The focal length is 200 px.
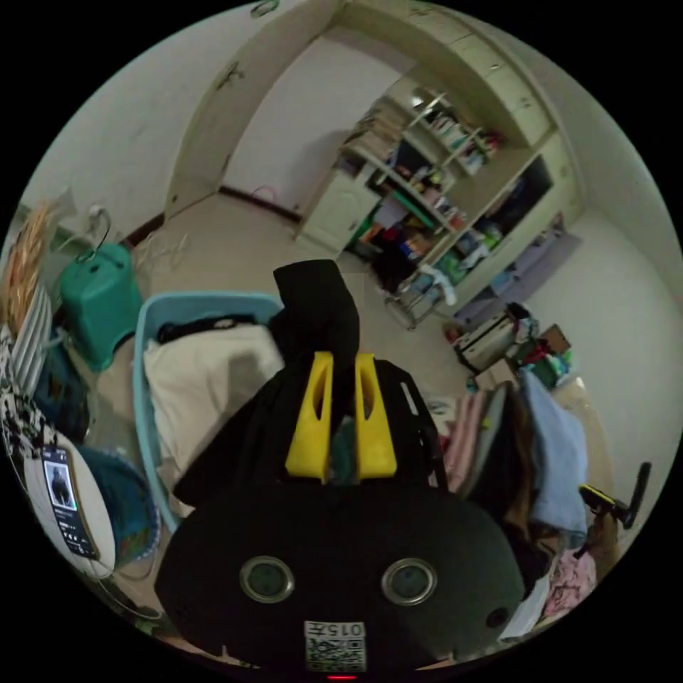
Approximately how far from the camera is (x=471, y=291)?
2.817m

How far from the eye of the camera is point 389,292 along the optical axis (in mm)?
2968

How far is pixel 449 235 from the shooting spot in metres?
2.229

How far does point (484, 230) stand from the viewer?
2092mm
